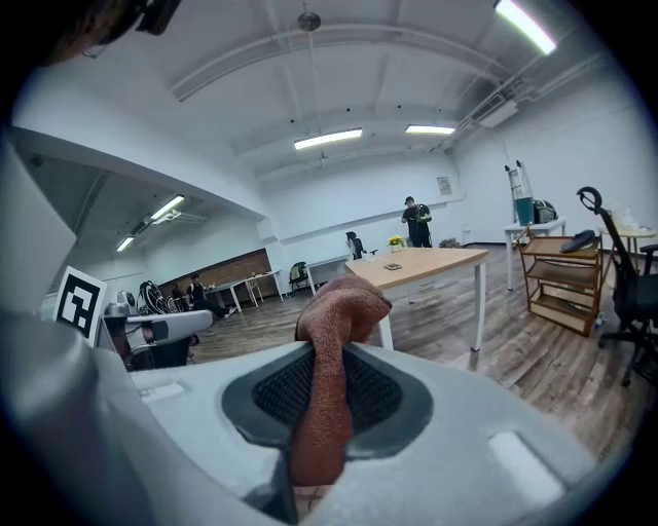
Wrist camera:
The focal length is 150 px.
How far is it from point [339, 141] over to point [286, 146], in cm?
Approximately 119.2 cm.
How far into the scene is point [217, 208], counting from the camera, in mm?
It's roughly 3686 mm from the lens.
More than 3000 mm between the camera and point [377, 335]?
no
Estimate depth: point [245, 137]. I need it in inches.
85.4 in or so.
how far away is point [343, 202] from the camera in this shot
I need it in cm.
Approximately 374.7 cm.
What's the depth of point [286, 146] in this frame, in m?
About 2.713 m.
